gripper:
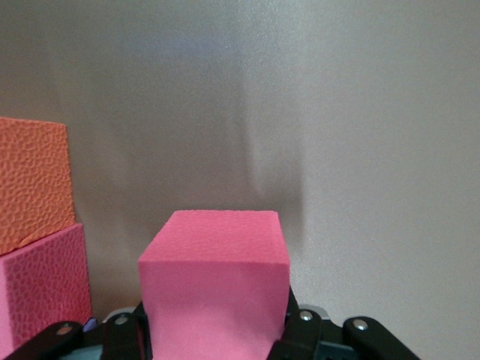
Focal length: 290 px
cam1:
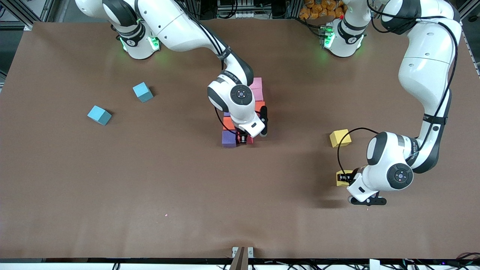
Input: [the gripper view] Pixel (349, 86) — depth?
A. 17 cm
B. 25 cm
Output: A
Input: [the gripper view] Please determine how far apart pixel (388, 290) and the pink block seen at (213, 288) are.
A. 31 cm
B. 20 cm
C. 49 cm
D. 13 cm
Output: D
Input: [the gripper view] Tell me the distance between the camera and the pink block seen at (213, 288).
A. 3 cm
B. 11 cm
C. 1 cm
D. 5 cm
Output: B
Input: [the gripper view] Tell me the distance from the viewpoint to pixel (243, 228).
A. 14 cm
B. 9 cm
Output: A
